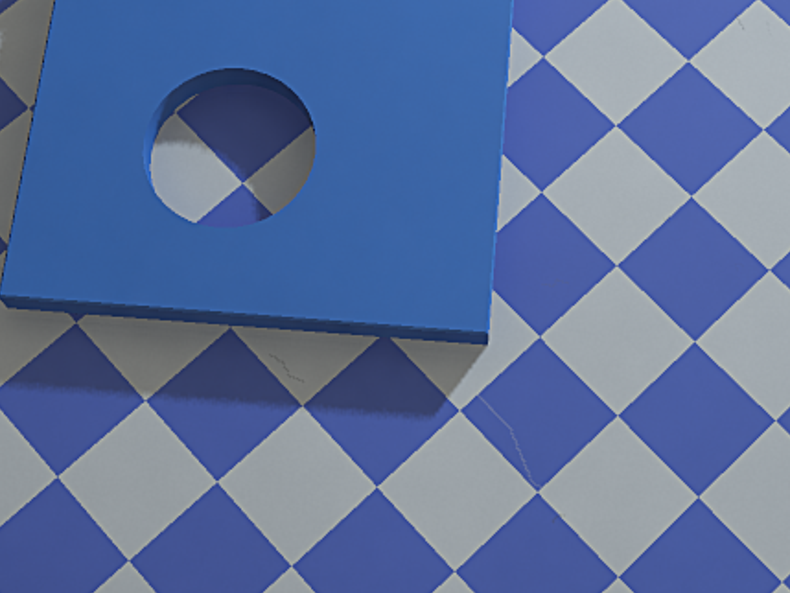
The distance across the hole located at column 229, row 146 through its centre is 37mm.
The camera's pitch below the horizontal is 73 degrees.
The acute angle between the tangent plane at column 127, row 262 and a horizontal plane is 0 degrees.
